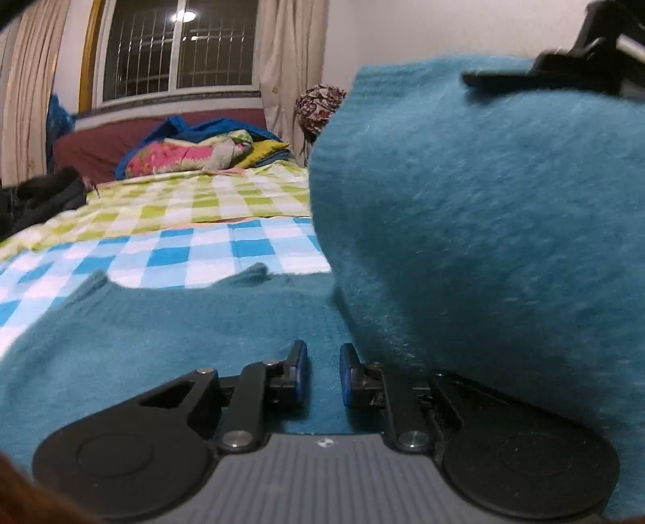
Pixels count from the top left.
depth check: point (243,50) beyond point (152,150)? Yes
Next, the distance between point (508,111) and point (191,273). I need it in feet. 1.0 feet
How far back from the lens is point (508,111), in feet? 0.2 feet
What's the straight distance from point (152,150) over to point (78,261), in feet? 4.7 feet
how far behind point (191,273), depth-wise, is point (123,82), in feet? 3.9 feet
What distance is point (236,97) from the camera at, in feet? 5.8 feet
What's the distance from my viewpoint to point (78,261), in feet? 1.0 feet
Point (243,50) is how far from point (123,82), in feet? 3.1 feet
